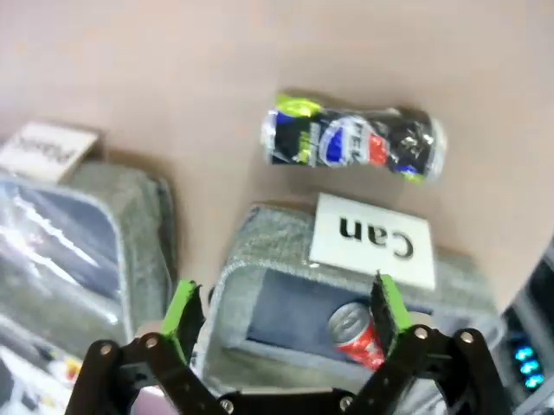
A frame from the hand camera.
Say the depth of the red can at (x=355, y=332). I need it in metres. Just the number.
0.305
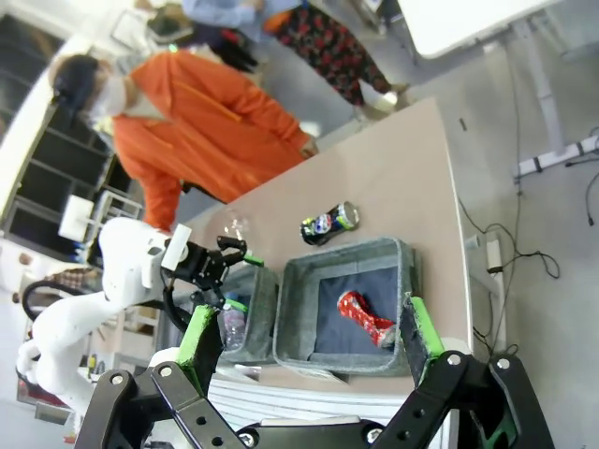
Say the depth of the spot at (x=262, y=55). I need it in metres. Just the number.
3.797
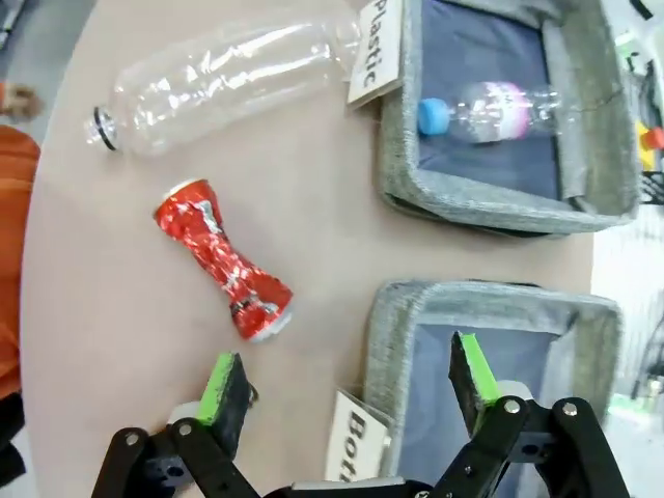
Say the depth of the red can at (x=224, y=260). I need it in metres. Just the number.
0.260
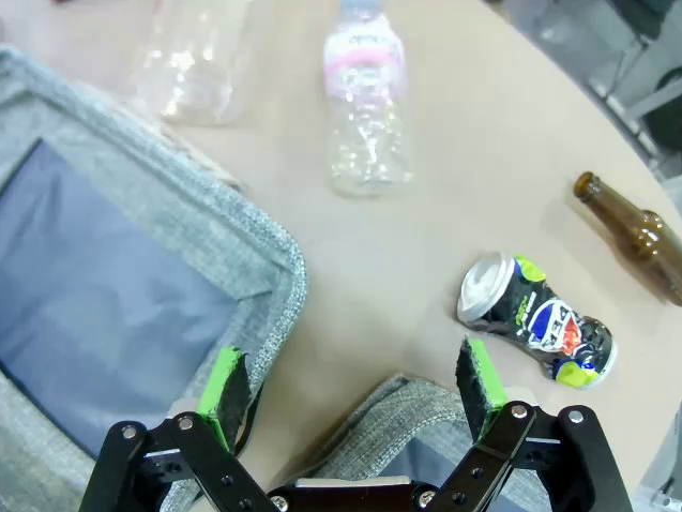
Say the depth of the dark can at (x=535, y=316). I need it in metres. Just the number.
0.238
